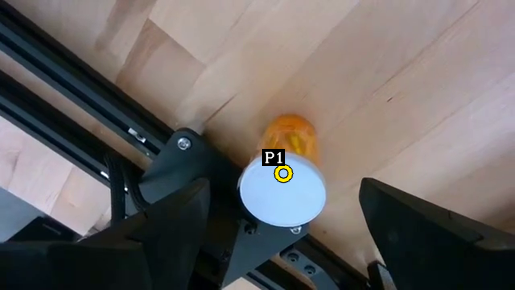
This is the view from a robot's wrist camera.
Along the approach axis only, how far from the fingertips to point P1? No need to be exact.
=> 22 millimeters
